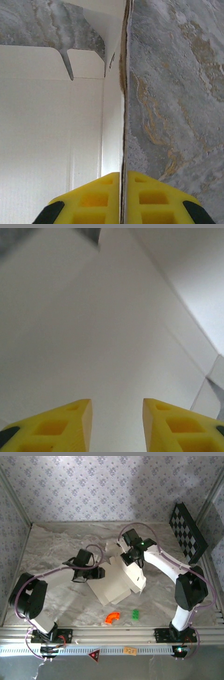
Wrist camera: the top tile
How much distance separates the camera from the spot at pixel (x=213, y=186)? Reply in plain English.
Around 0.221 metres.
What is the depth value of the paper box seen at (x=41, y=130)? Reply in plain English.
Estimated at 0.215 metres.
How far away does the spot at pixel (x=90, y=81) sit from the point where this was shot? Reply in plain English.
Depth: 0.218 metres.
Give me the range from the camera to the spot at pixel (x=134, y=90). Reply in plain English.
0.221 metres, roughly.
